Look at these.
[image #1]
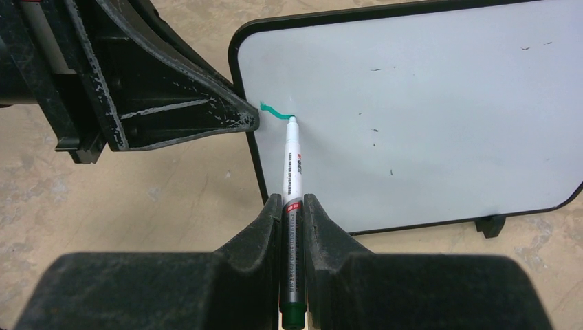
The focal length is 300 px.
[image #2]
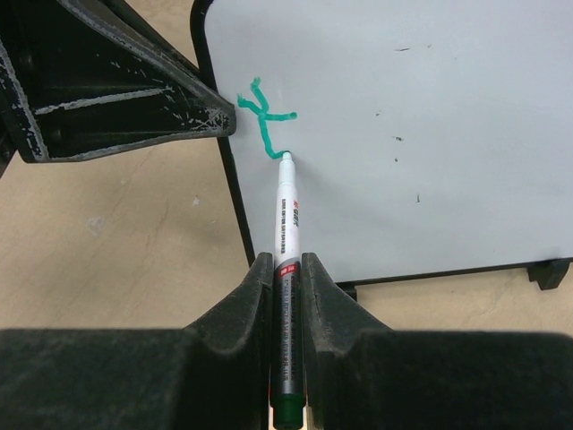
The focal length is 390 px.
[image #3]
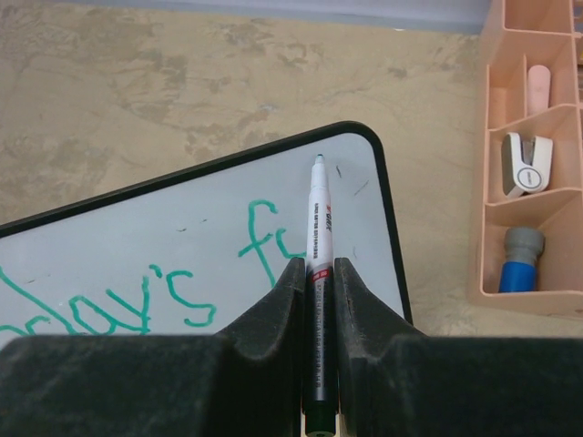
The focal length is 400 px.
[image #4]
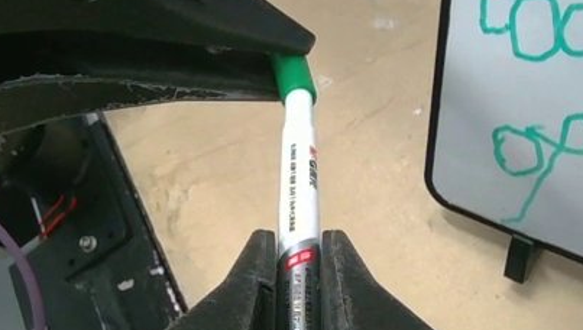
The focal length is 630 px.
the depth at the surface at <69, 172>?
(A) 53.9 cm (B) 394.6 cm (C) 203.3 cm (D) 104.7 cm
A
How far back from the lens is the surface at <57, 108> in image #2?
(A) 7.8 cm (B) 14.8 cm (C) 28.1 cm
B
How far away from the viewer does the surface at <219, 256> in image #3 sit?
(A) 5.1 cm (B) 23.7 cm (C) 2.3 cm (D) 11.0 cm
B
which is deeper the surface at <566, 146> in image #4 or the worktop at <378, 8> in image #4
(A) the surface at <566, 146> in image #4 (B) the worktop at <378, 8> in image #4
B
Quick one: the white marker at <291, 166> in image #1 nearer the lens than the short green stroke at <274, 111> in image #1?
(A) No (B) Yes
B
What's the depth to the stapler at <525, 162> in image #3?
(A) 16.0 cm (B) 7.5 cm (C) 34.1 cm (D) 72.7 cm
C
